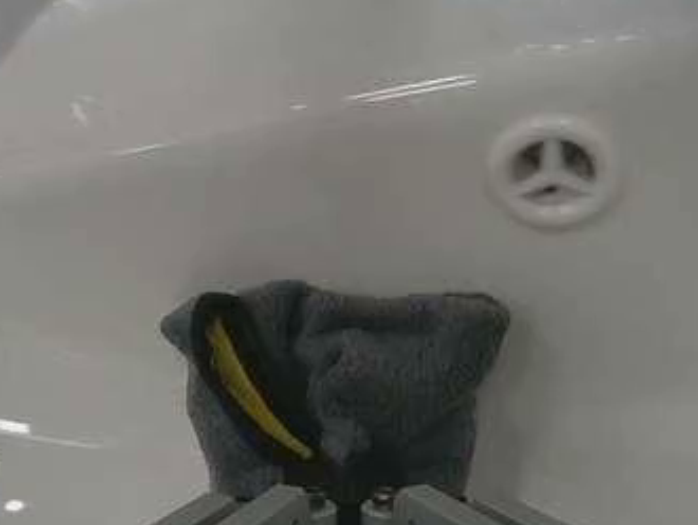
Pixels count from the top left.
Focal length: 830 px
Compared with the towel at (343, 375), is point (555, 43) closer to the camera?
yes
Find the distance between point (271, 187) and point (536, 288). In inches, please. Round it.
3 inches
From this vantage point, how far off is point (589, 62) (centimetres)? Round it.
18 centimetres
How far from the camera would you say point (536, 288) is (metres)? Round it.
0.20 metres
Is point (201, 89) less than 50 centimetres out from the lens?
yes
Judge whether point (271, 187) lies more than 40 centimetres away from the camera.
no
